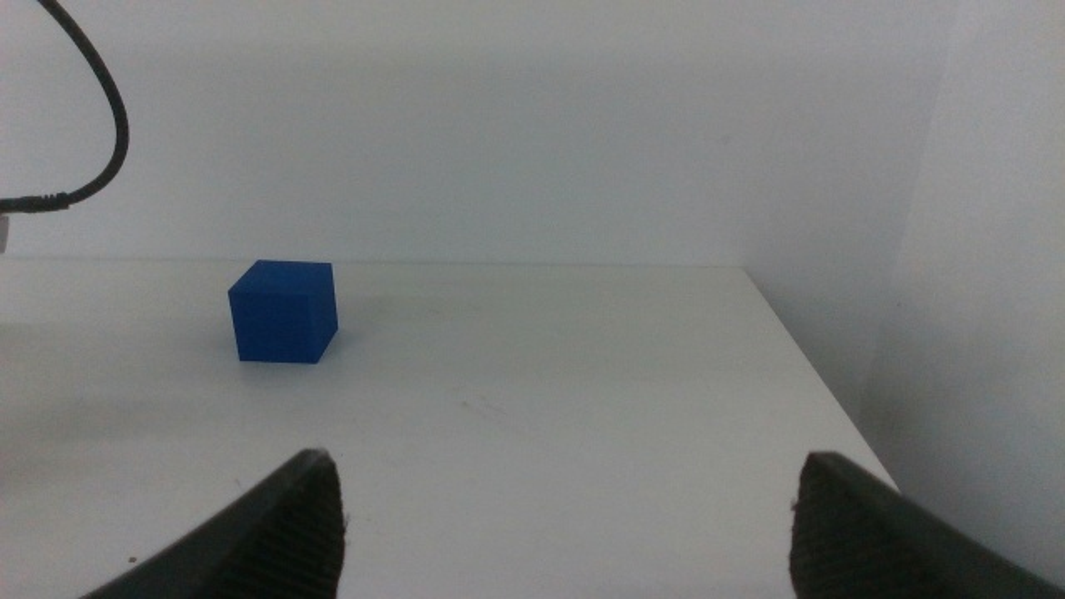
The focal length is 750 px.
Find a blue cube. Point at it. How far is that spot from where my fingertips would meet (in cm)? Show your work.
Where the fingertips would meet: at (568, 506), depth: about 11.9 cm
Blue cube: at (283, 298), depth: about 47.6 cm
Forward = object depth - fingertip depth = 47.6 - 11.9 = 35.7 cm
Right of the fingertips: about -15.8 cm
Down from the fingertips: about -3.5 cm
Distance = sqrt(forward^2 + right^2 + down^2) = sqrt(35.7^2 + (-15.8)^2 + (-3.5)^2) = 39.2 cm
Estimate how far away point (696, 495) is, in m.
0.384
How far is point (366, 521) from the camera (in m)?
0.361
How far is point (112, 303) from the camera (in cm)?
57.5
